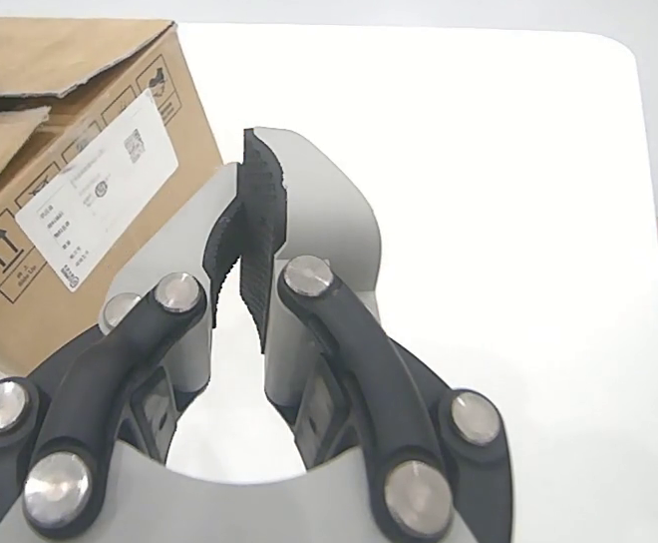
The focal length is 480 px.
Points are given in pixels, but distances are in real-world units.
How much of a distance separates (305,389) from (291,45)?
550mm

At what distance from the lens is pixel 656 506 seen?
281 mm

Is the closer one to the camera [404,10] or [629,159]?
[629,159]

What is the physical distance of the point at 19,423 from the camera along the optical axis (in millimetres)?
68

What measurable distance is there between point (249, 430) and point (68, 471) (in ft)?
0.884

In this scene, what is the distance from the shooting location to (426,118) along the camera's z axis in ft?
1.499

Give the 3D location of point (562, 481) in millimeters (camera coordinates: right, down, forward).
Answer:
(119, 108, 291)

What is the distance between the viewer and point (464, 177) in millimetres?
413

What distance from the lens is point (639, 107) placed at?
43.7 centimetres

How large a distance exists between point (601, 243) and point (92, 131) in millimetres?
357

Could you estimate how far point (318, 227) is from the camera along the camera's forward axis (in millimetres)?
101

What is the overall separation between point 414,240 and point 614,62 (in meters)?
0.295

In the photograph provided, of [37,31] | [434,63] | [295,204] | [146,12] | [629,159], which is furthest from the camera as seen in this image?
[146,12]

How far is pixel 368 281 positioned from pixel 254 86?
0.469m

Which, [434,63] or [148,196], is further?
[434,63]

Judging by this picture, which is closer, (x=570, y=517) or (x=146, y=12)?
(x=570, y=517)

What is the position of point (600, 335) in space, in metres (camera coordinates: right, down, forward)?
(0.164, 0.039, 0.332)

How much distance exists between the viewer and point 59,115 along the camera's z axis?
0.255m

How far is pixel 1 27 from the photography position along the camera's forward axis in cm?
33.6

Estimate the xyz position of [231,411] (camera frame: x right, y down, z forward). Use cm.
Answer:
(-6.6, 9.0, 32.4)

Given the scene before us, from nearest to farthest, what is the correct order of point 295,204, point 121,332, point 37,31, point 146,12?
point 121,332 → point 295,204 → point 37,31 → point 146,12

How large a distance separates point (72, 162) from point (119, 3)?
2351 millimetres

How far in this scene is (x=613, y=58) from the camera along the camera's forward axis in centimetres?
47.7
